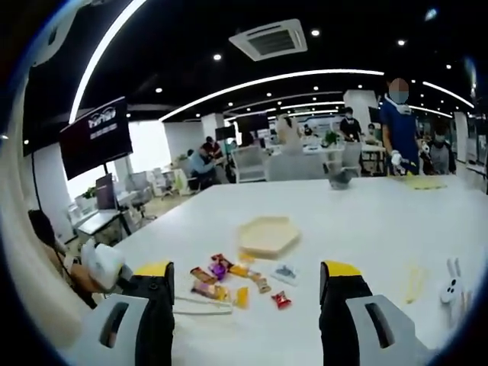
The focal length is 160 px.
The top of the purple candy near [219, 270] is 2.0cm above the table.
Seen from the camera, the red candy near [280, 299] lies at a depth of 28.0cm.
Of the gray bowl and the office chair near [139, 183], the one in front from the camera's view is the gray bowl.
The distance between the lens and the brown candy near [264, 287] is 32.4cm.
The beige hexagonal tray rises 3.3cm from the table.
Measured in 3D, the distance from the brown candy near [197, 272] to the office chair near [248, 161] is 199.8cm.
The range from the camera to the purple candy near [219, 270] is 39.0cm.
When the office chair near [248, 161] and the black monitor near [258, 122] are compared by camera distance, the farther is the black monitor.
